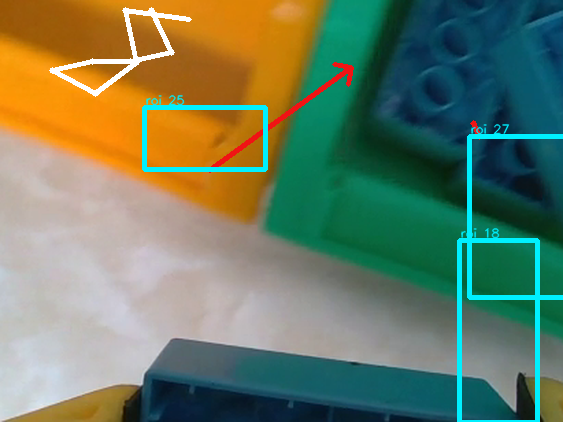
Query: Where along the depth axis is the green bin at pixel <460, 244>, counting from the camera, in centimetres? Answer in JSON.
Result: {"estimate_cm": 13.3}
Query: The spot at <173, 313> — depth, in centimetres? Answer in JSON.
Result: {"estimate_cm": 17.6}
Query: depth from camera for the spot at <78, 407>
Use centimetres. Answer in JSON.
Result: {"estimate_cm": 8.4}
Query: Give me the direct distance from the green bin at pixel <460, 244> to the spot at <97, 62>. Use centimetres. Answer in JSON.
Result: {"estimate_cm": 12.9}
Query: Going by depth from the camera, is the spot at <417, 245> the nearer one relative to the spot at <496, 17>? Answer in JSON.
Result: {"estimate": true}
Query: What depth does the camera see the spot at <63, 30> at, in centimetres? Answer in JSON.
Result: {"estimate_cm": 18.1}
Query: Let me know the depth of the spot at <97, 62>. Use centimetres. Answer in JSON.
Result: {"estimate_cm": 18.0}
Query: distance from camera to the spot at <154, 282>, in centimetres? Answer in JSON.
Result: {"estimate_cm": 17.7}
